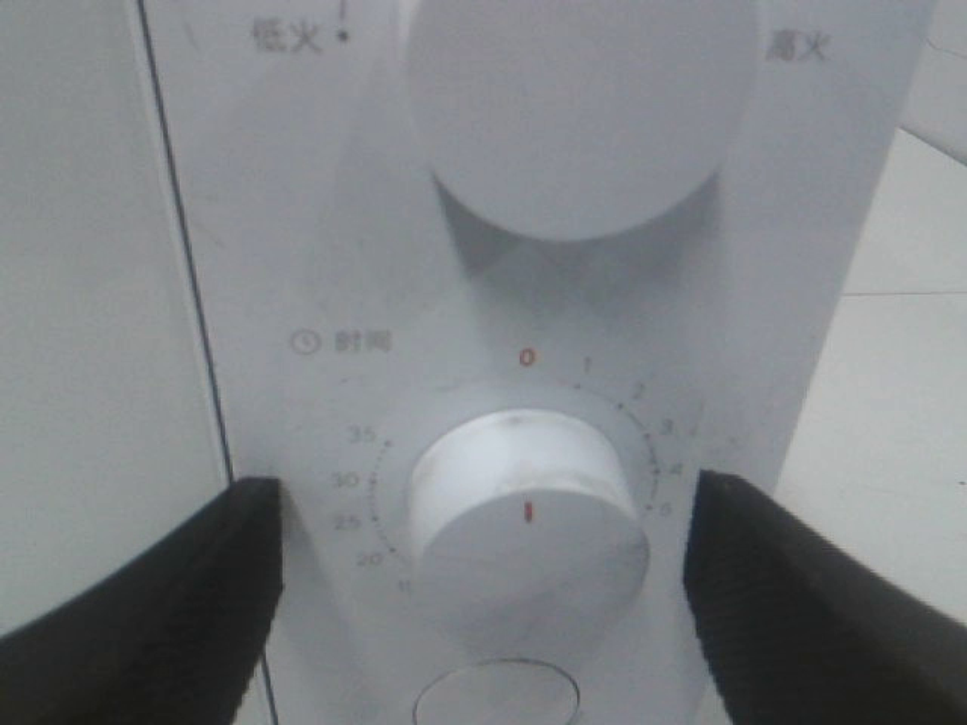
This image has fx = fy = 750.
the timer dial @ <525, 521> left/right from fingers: Right 6 mm
